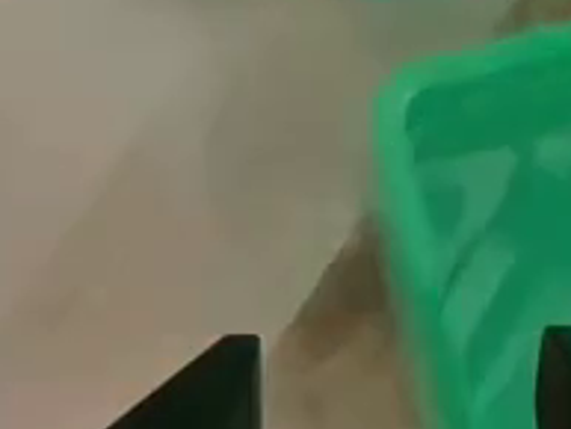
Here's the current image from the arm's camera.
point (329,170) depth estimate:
195 mm
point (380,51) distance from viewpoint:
198 mm
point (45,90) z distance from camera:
184 mm
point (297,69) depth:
194 mm
